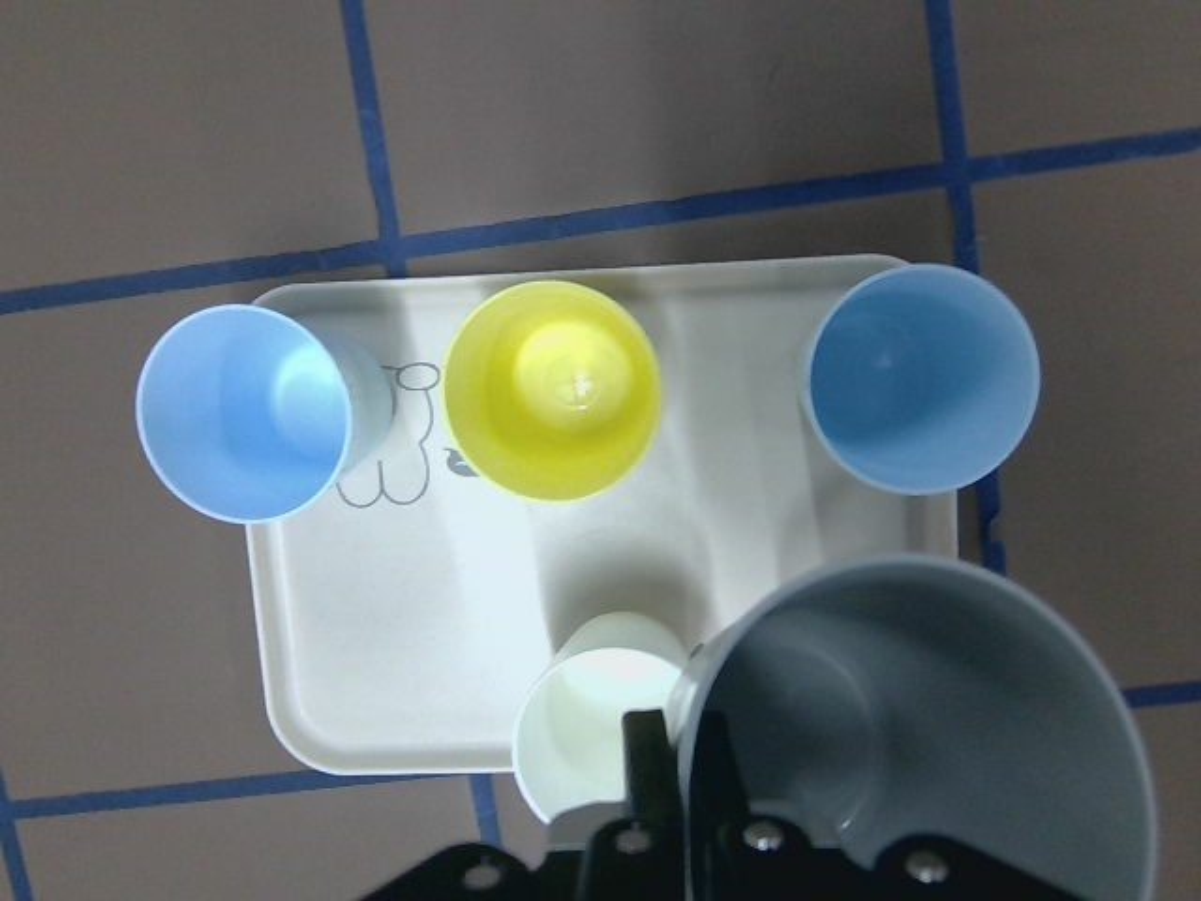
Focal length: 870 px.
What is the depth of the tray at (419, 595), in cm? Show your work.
Actual size ~ 31.1 cm
Edges: (248, 535), (954, 498)
Apparent size = sqrt((954 - 248)**2 + (535 - 498)**2) = 707 px
Depth = focal length * actual size / apparent size = 870 * 31.1 / 707 = 38.3 cm
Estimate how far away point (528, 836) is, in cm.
40.5
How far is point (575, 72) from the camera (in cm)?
36.4
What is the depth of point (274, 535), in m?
0.394
